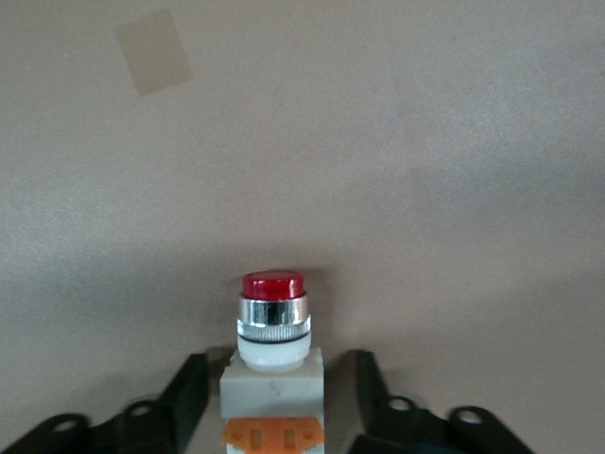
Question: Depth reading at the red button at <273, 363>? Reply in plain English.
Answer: 13.4 centimeters from the camera.

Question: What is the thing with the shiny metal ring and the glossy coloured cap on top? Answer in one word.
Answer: button

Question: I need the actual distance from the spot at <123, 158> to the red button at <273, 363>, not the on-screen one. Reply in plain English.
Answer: Roughly 10.0 centimeters in a straight line.

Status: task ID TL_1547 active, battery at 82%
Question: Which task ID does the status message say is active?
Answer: The active task ID is TL_1547.

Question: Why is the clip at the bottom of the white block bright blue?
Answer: It's orange, not blue.

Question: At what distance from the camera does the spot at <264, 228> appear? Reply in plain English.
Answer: Roughly 14.9 centimeters.

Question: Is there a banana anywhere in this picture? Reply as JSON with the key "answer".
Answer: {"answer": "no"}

